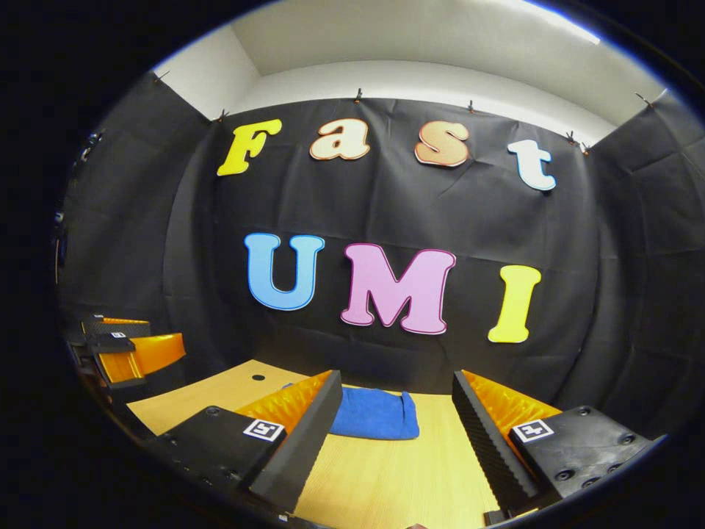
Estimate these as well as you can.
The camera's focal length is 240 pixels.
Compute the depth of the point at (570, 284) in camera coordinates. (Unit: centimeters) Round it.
about 58 centimeters
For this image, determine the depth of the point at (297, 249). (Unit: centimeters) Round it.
about 83 centimeters
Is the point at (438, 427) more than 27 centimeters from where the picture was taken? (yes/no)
yes
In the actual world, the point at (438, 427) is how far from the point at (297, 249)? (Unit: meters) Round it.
about 0.82 meters
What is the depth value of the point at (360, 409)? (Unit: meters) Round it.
about 0.63 meters
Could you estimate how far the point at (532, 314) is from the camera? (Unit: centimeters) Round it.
about 62 centimeters
